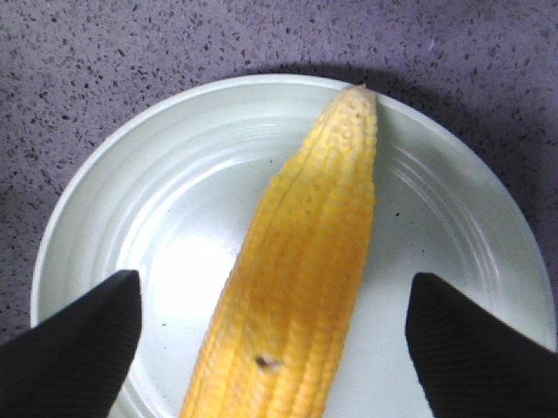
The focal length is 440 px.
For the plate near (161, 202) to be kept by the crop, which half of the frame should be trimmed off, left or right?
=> Right
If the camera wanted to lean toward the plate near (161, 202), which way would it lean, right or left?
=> Left
